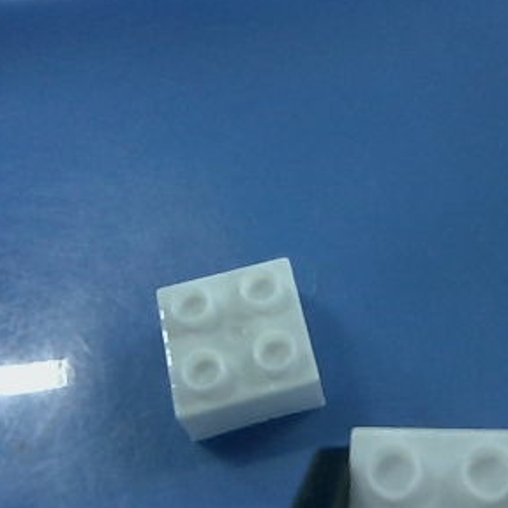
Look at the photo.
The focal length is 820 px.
Carrying the tray near (440, 66) to the block near (233, 327) means a horizontal move to the left in the frame.
Looking at the image, the tray near (440, 66) is positioned relative to the block near (233, 327) in this vertical direction: up.
